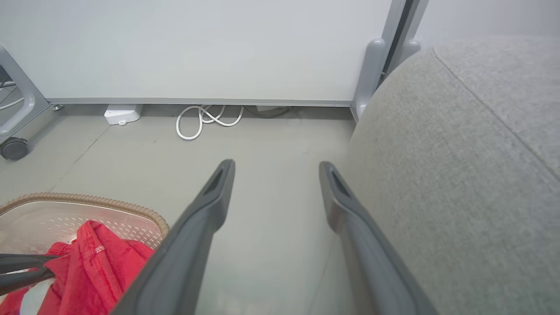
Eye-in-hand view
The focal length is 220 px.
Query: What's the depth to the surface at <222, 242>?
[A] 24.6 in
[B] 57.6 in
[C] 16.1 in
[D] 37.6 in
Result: C
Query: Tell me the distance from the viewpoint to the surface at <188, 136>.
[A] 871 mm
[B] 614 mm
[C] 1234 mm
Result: B
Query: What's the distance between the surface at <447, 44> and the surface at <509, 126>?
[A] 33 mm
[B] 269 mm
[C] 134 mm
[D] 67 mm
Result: C
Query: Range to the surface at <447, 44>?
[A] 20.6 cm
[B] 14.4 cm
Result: A
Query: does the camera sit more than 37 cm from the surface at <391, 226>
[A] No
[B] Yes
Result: A
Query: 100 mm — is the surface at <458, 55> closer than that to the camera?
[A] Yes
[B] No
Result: B
